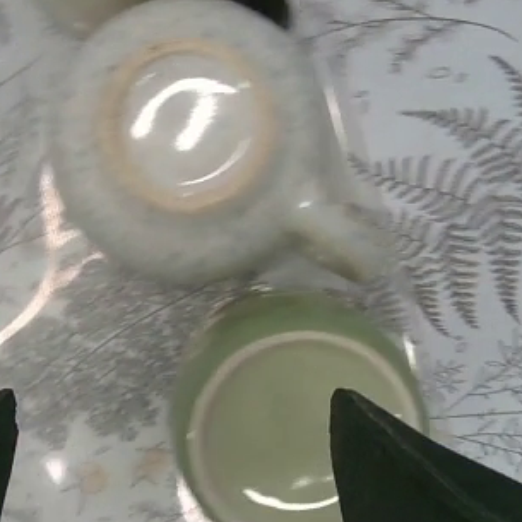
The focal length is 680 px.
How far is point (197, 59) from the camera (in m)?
0.20
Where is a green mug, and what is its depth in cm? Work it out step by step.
Pixel: (257, 379)
Edges: (215, 521), (359, 313)
Size in the image = √((359 - 215)² + (521 - 313)²) = 253 px
Real size ≈ 8.0 cm
Distance = focal length · real size / size in the image = 680 · 8.0 / 253 = 21.5 cm
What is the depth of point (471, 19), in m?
0.28
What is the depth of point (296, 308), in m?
0.21
